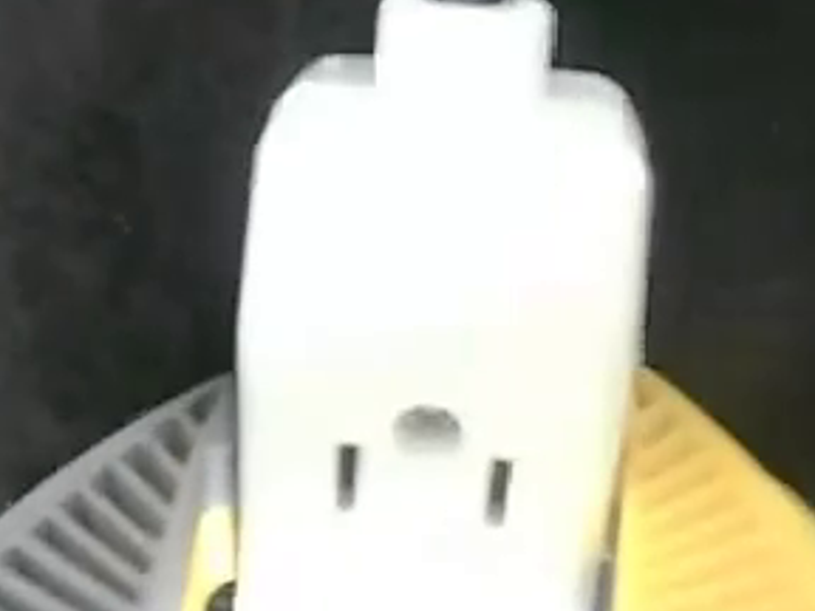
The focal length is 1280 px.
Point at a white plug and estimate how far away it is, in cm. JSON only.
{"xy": [440, 332], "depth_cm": 10.5}
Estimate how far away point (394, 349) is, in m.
0.106
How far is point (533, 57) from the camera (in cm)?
10.1
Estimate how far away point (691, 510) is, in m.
0.103
